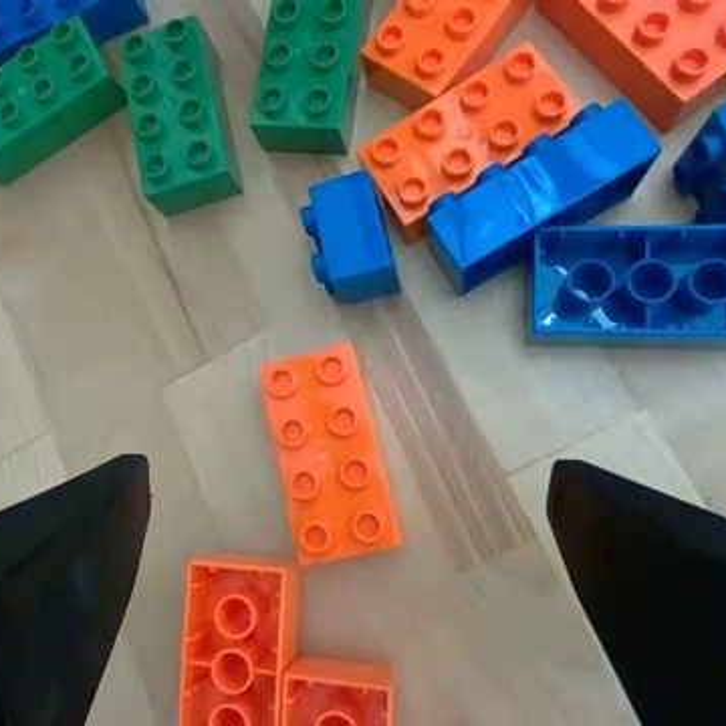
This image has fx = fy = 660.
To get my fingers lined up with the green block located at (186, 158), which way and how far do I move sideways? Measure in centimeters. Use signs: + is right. -4.8
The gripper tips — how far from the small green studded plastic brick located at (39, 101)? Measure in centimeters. 20.6
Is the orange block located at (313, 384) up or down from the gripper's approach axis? down
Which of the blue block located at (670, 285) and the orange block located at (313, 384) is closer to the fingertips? orange block
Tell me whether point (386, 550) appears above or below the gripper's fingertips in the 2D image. Below
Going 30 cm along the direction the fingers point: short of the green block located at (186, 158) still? No
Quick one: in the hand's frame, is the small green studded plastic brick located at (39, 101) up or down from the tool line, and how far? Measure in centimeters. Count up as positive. 6.3
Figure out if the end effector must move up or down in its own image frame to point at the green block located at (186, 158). up
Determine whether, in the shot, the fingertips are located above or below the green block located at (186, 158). Below
